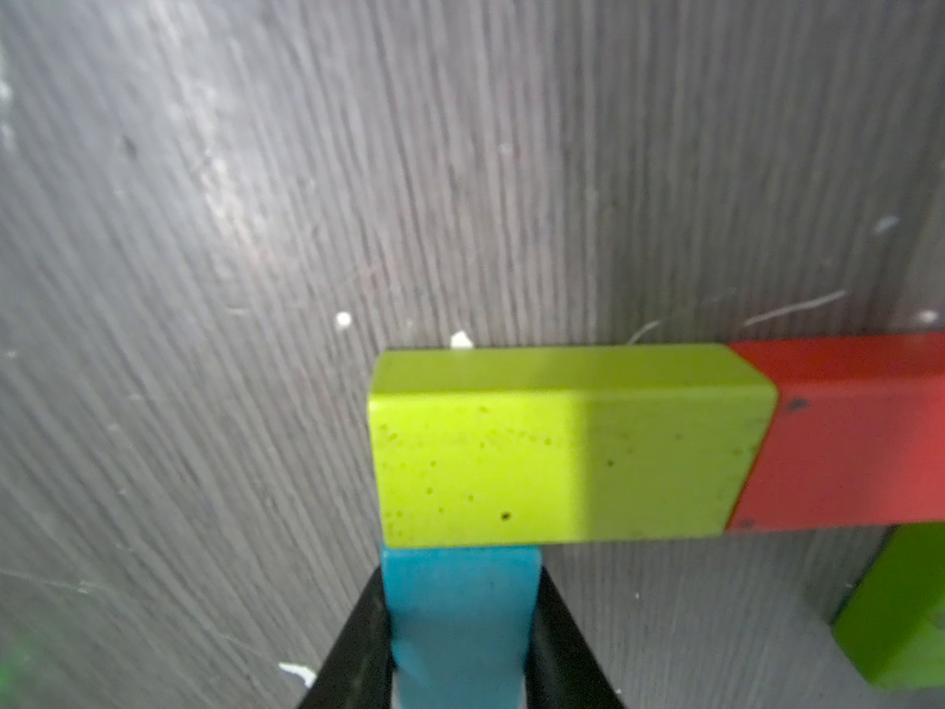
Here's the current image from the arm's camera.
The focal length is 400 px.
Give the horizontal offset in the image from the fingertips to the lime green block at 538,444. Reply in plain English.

0.010 metres right to line up with the lime green block at 538,444.

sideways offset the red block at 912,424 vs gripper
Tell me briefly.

Estimate: 0.067 metres right.

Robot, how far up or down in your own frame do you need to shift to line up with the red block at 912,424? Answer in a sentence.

I'd say 0.053 metres up.

